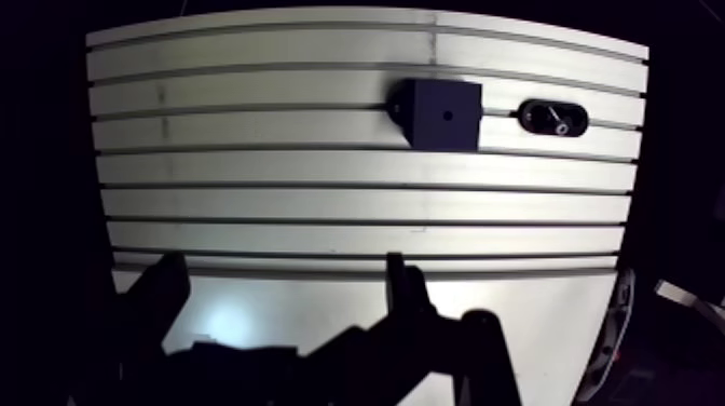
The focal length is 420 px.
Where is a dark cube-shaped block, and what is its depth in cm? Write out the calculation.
Position in the image: (434, 107)
Edges: (434, 79), (434, 150)
Size in the image = 150 - 79 = 71 px
Physical size: about 7.7 cm
Distance = focal length * physical size / size in the image = 420 * 7.7 / 71 = 45.5 cm
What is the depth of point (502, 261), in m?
0.567
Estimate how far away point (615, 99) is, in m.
0.483
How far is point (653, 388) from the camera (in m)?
1.993
